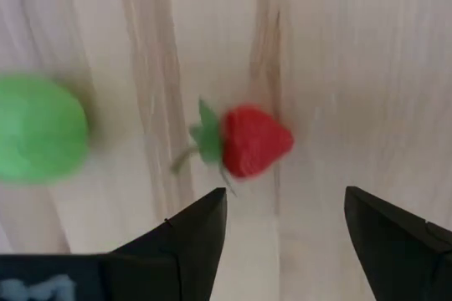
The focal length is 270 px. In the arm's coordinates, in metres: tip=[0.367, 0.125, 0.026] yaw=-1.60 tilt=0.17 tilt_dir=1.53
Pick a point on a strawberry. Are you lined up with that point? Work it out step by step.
Strawberry: pixel (249, 142)
Where the gripper would land: (289, 167)
Offset right in the image: about -0.016 m
Offset up in the image: about 0.021 m
Image right, in the arm's axes = (cos(yaw), sin(yaw)) = (cos(-1.60), sin(-1.60)) = (-0.029, -1.000)
Image up, in the arm's axes = (-sin(yaw), cos(yaw)) = (1.000, -0.029)
Move = offset right * image right + offset up * image up = -0.016 * (-0.029, -1.000) + 0.021 * (1.000, -0.029) = (0.021, 0.015) m
New position = tip + move = (0.367, 0.125) + (0.021, 0.015) = (0.388, 0.140) m
Length of the move = sqrt(0.021^2 + 0.015^2) = 0.026 m
Lined up (within 0.02 m)? 0.026 >= 0.02, so no
